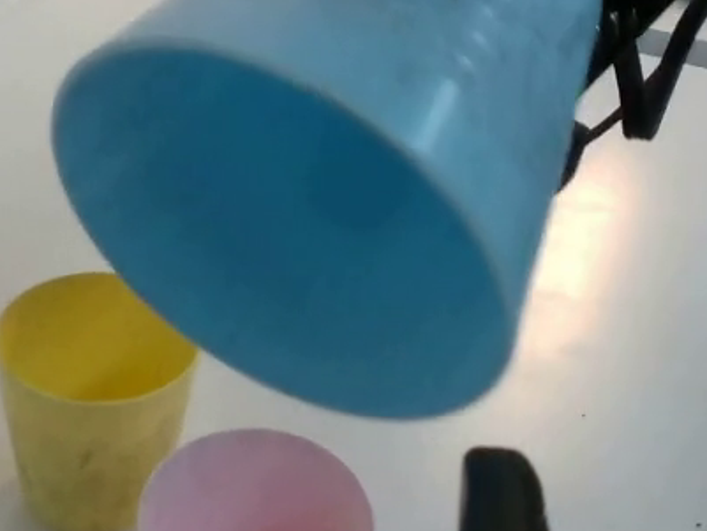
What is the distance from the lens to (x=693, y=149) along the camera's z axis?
89.3 centimetres

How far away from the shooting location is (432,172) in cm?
17.0

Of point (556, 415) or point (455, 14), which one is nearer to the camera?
point (455, 14)

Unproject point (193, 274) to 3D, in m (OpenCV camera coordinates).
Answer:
(-0.036, 0.002, 0.237)

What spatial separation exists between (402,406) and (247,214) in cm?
5.8

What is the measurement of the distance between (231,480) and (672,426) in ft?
0.96

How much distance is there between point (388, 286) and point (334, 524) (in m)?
0.20

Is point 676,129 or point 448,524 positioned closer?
point 448,524

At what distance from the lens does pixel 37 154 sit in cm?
73.7

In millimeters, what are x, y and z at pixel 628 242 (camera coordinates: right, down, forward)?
(193, -16, 751)

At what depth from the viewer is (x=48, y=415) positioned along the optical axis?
16.74 inches

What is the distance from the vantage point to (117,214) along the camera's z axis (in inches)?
8.96

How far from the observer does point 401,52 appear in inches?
6.97

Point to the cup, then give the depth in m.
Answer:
(314, 177), 0.244 m

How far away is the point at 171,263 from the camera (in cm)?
23.6

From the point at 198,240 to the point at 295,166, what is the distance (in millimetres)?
28

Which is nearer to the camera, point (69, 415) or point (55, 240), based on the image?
point (69, 415)

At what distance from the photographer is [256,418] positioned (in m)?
0.54
